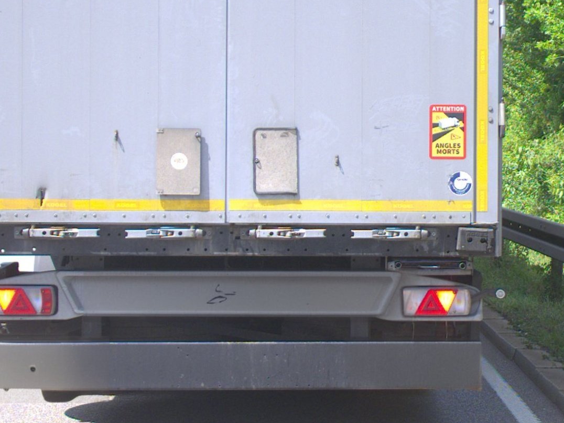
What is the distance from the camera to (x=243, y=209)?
8.16m

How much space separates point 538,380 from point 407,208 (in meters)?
3.64

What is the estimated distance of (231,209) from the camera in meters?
8.16

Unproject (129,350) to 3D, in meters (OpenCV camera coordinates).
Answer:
(-0.77, 0.70, 9.10)

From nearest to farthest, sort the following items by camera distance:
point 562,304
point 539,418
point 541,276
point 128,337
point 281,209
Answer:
point 281,209, point 128,337, point 539,418, point 562,304, point 541,276

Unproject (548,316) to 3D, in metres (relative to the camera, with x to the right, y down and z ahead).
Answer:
(2.12, 0.83, 14.27)

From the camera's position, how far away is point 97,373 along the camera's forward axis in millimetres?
8461

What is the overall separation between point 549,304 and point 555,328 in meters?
1.43

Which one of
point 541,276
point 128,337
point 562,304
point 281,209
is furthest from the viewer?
point 541,276

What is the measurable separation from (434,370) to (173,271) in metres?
3.72

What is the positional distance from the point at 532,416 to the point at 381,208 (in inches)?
95.0

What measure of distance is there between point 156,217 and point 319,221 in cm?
75

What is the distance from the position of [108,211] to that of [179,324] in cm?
113

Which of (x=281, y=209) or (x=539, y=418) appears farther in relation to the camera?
(x=539, y=418)

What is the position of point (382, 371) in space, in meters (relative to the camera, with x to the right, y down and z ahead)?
(0.47, 0.73, 8.29)

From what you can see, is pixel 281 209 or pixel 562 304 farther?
pixel 562 304

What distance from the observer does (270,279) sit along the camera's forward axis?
12.4 m

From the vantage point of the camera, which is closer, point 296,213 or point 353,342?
point 296,213

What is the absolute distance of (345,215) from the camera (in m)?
8.19

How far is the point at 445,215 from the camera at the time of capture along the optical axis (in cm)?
816

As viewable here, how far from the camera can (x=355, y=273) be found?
1045 cm

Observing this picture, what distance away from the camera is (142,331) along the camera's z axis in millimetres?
9176

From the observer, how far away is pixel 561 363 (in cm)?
1157
